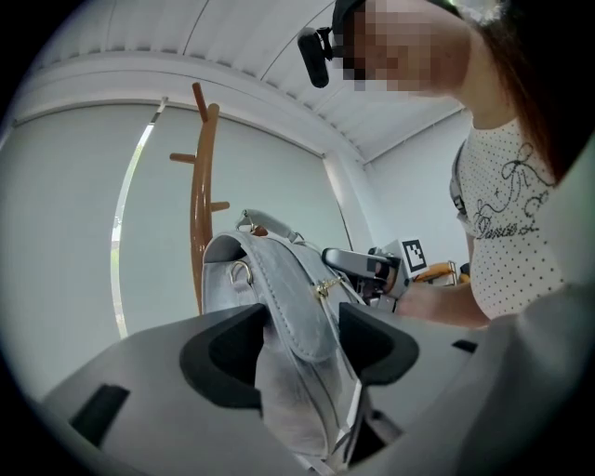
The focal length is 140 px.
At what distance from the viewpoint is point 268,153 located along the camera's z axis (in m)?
1.056

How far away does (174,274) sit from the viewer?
0.451 meters

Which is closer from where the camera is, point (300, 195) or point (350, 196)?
point (300, 195)

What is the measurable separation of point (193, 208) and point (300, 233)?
84.2cm

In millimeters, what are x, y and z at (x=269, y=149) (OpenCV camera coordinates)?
(-258, -760, 1086)

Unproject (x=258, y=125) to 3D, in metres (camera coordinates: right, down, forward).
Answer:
(-0.356, -0.988, 1.032)

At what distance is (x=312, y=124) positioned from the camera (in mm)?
1301

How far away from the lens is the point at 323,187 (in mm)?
1465

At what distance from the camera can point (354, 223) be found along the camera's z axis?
1446mm

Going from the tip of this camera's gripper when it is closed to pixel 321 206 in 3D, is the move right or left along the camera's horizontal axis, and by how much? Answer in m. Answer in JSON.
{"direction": "right", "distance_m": 0.202}

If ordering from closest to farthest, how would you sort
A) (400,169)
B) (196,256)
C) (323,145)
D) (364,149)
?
(196,256) < (323,145) < (400,169) < (364,149)

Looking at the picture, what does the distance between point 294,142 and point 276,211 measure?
0.948 metres

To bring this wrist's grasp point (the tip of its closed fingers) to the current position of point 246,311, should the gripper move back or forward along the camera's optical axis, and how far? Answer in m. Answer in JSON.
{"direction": "back", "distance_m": 0.038}

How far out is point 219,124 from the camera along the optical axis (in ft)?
2.680

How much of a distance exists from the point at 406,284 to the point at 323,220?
3.554 feet

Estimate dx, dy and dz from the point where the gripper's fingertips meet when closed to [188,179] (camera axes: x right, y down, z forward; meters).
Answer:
(-0.587, -0.352, 0.482)

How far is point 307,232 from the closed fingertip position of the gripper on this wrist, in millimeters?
947

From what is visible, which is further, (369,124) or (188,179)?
(369,124)

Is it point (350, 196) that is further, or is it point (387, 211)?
point (387, 211)

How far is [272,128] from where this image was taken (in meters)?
1.119

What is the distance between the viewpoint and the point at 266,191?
0.920m

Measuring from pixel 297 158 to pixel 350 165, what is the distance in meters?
0.815

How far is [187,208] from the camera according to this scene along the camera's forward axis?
56.0 cm

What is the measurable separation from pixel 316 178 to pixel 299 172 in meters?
0.238

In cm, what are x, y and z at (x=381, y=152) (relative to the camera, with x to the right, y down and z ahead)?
(137.9, -140.4, 193.8)

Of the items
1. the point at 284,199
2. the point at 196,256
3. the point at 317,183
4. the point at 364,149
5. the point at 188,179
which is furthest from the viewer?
the point at 364,149

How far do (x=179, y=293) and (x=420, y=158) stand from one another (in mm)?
2947
